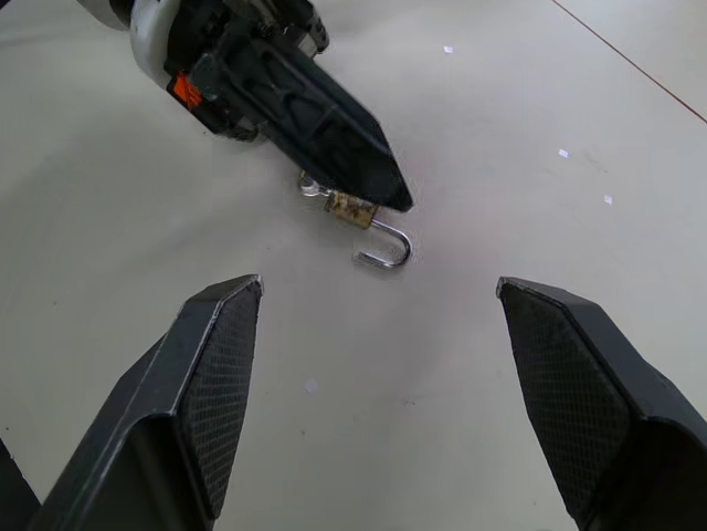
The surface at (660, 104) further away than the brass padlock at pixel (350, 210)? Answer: Yes.
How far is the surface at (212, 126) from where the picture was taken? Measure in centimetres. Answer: About 16.6 centimetres.
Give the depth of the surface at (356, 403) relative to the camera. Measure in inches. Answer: 5.6 inches, roughly.
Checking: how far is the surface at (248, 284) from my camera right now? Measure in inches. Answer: Estimated at 3.6 inches.
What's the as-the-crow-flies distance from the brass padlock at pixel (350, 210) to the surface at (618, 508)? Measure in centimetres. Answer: Best guess: 14.3 centimetres.
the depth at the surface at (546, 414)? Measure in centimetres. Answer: Maybe 7.9 centimetres.
